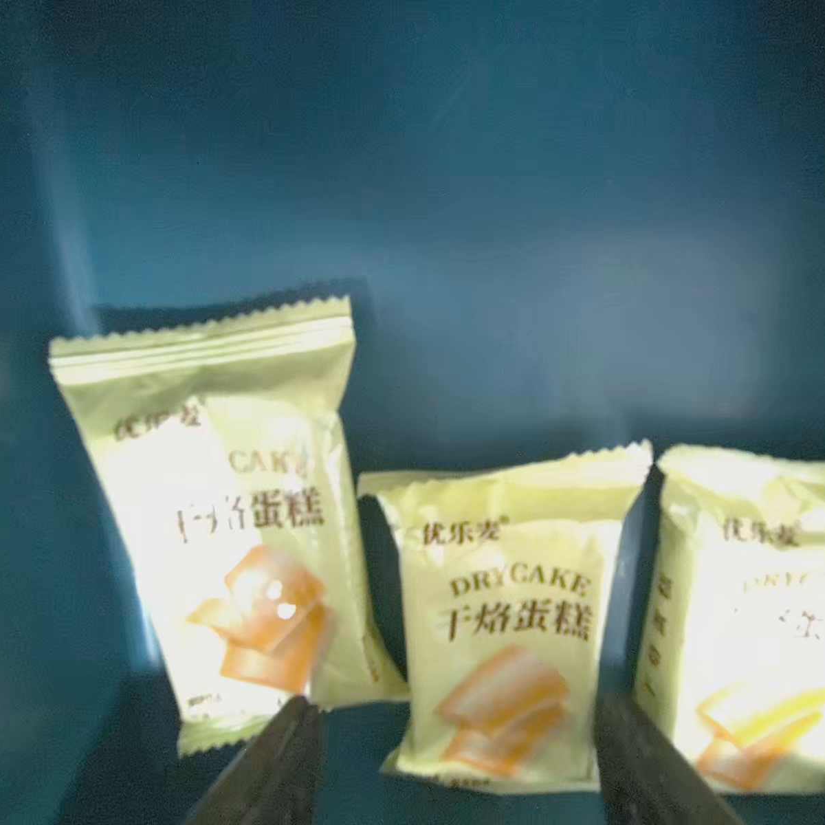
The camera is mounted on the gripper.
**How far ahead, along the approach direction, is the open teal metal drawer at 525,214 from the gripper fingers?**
Around 4.9 cm to go.

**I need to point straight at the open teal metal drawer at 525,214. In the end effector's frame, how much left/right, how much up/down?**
Go 0.8 cm right and 8.1 cm up.

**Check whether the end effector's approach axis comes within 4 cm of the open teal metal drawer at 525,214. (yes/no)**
no

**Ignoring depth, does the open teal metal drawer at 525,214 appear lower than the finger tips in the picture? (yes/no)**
No.

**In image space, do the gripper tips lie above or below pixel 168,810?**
In the photo, the gripper tips are above pixel 168,810.

